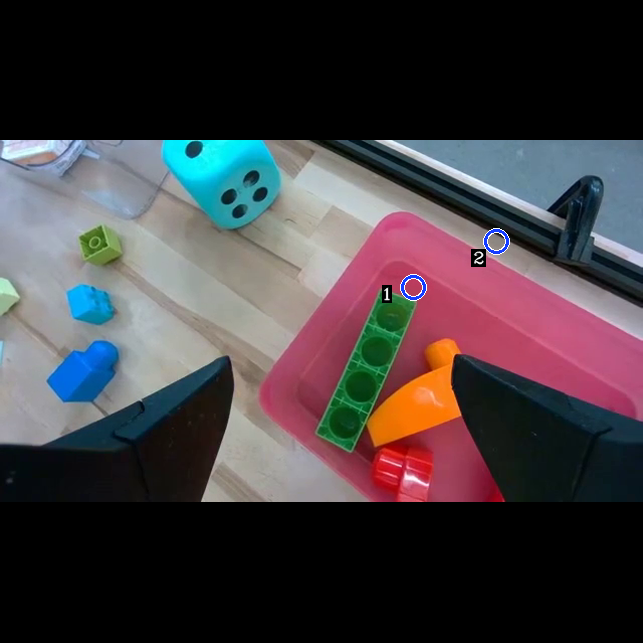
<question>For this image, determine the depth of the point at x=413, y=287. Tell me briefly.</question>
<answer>Around 30.4 centimetres.</answer>
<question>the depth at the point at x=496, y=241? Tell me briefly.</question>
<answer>That's 30.2 centimetres.</answer>
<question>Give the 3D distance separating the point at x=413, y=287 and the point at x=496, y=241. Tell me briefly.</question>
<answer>approx 8.9 centimetres</answer>
